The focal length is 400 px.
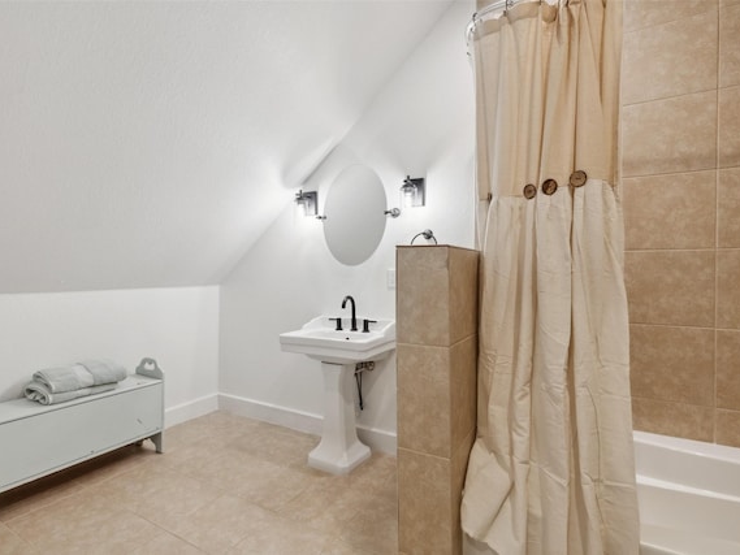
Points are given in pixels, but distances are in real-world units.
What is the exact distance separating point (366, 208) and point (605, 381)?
174 centimetres

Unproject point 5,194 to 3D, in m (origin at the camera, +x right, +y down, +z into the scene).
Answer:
(-1.55, -0.35, 1.66)

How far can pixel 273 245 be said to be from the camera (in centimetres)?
302

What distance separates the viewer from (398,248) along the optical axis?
4.57 feet

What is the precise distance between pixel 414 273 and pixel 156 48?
1.36 metres

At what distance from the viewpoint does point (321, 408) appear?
9.20 feet

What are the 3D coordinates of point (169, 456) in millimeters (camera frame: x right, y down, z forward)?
(-1244, 1113, 2448)

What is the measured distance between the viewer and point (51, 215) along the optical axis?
1874 mm

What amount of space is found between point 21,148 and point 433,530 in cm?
212

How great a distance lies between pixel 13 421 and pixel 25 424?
54mm

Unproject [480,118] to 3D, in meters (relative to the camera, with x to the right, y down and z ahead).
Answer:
(0.42, -0.61, 1.53)

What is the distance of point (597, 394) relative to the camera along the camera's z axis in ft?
4.22

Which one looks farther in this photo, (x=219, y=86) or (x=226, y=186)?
(x=226, y=186)

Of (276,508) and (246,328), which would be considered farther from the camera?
(246,328)

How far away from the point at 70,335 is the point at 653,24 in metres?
3.49

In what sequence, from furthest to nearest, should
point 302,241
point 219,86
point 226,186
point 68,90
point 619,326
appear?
point 302,241 → point 226,186 → point 219,86 → point 68,90 → point 619,326

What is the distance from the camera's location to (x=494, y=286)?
1421mm

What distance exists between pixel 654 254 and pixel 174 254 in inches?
107

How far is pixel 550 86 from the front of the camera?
52.7 inches

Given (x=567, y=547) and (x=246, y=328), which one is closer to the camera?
(x=567, y=547)

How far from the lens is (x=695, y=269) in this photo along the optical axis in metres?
1.72

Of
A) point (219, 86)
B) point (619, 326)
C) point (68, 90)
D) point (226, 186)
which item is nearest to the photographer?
point (619, 326)

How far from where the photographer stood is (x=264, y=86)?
2.02 metres
